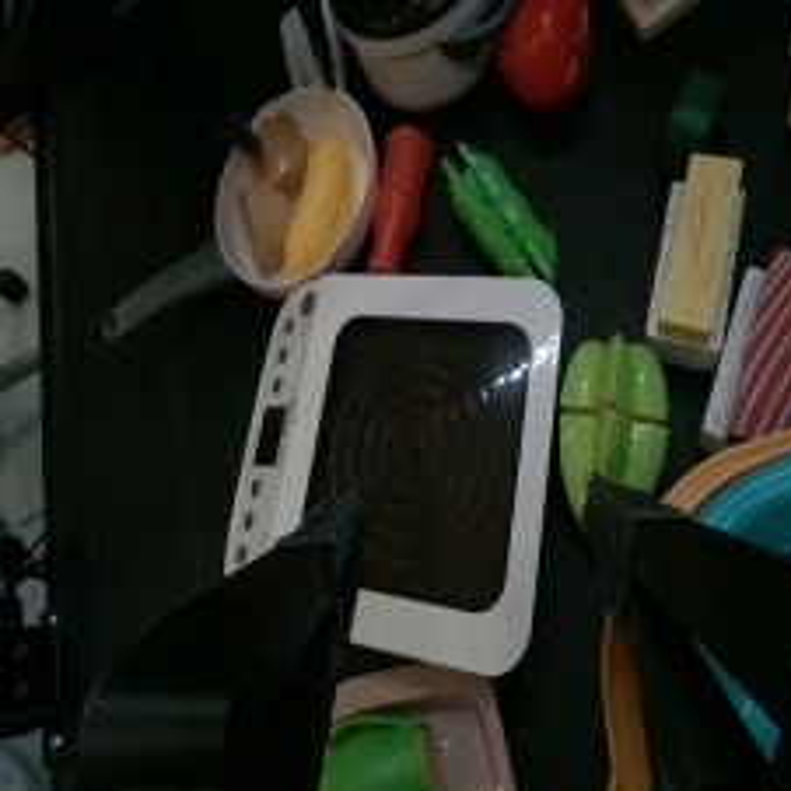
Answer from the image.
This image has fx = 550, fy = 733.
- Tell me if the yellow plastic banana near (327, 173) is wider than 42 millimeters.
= no
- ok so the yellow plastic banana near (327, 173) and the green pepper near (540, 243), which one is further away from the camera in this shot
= yellow plastic banana
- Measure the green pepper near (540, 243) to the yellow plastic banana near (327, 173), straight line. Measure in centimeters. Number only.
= 15.9
